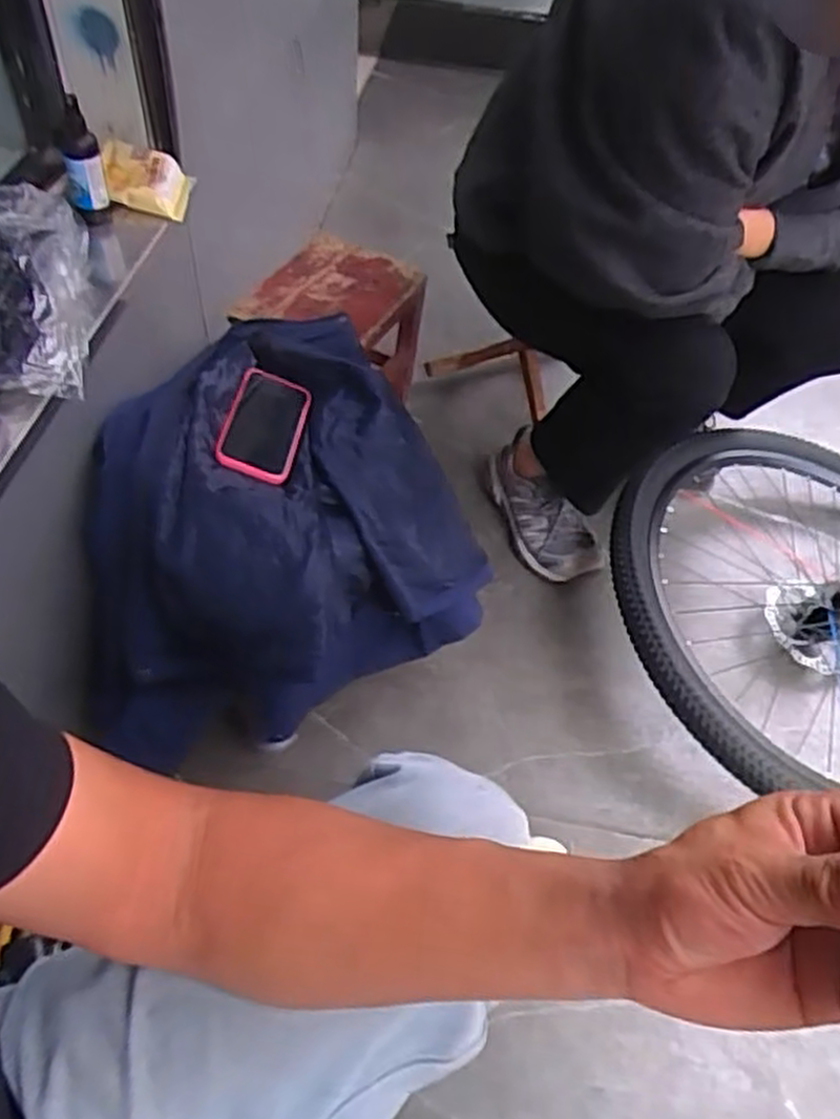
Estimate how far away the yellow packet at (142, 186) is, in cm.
98.9
